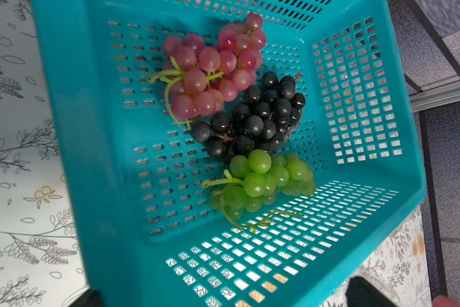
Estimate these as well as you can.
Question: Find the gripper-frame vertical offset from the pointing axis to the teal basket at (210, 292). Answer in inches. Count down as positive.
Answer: 1.7

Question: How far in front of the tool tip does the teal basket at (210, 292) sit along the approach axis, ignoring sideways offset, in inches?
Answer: 1.1

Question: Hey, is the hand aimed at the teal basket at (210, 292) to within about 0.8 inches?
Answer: nope

